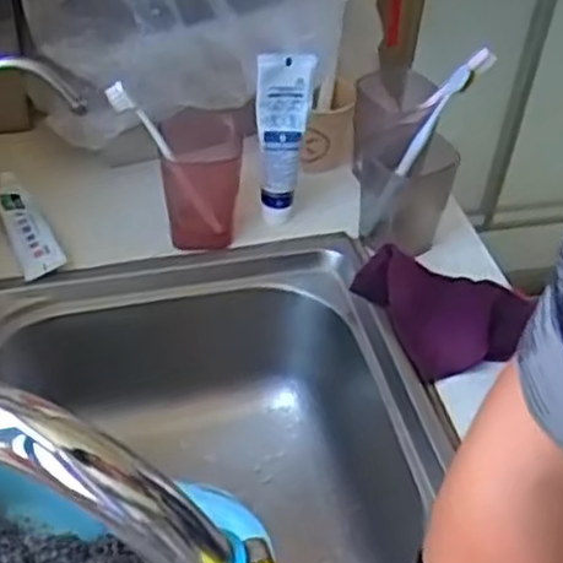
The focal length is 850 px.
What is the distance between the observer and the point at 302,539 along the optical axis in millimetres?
760

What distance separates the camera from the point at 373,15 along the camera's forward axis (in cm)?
110.5

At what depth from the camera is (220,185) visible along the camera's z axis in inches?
29.76

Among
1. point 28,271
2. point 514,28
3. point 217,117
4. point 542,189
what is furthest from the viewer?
point 542,189

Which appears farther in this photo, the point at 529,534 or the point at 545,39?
the point at 545,39

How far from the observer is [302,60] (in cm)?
70.8

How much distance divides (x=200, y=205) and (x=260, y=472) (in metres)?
0.26

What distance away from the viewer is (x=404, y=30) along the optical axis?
1225 millimetres

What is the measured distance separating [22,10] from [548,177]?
1.20 m

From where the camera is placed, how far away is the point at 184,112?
829 millimetres

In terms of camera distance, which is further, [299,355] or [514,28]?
[514,28]

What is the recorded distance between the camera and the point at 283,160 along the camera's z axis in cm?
77.1

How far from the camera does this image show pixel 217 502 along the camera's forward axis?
0.61m

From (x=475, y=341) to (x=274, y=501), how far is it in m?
0.24

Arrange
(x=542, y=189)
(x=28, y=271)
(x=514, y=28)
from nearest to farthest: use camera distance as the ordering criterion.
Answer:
(x=28, y=271) → (x=514, y=28) → (x=542, y=189)

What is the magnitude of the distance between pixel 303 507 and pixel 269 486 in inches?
1.48

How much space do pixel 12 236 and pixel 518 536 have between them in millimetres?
552

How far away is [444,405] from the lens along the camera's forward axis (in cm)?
67.9

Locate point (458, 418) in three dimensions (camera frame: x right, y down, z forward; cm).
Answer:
(14.1, 10.9, 68.1)

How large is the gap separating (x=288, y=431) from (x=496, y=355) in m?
0.24

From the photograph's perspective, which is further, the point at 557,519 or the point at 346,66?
the point at 346,66

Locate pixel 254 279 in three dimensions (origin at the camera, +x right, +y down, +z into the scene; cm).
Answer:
(-2.4, -0.2, 76.8)

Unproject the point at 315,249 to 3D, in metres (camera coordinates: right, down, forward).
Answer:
(0.032, -0.030, 0.791)
